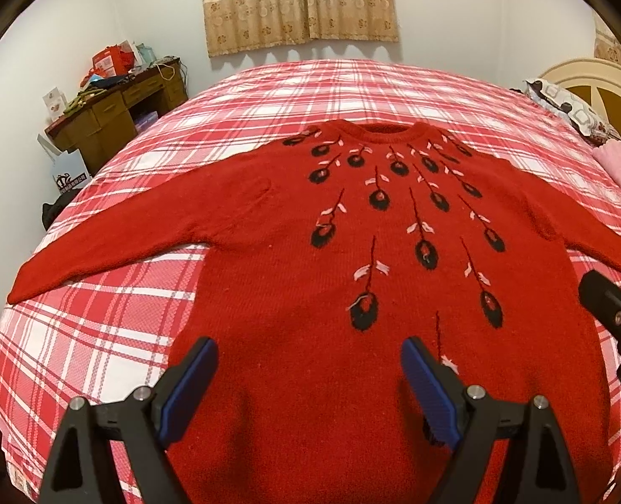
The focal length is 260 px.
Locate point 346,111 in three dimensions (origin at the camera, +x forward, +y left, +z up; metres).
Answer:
(0.409, -0.064, 0.254)

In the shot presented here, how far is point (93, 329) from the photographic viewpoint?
16.0 centimetres

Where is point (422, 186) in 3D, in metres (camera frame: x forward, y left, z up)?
(0.243, -0.116, 0.070)

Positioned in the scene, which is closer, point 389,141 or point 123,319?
point 123,319

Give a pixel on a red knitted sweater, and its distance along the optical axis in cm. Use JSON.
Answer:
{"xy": [298, 235], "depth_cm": 20.9}

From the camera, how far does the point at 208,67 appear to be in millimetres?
1673

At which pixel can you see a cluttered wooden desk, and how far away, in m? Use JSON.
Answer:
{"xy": [117, 101], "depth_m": 1.089}

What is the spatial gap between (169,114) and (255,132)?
41.2 centimetres

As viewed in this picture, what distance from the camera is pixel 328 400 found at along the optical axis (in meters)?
0.12

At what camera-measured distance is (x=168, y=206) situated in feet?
0.85

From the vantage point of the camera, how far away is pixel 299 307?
163 mm

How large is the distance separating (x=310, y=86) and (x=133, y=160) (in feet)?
1.54

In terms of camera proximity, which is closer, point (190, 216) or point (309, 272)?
point (309, 272)

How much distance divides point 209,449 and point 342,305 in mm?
123

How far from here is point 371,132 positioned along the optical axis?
12.36 inches

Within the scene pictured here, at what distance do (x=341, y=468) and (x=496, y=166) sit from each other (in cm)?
38.5

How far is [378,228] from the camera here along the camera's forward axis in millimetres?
207

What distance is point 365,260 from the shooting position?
18.5cm
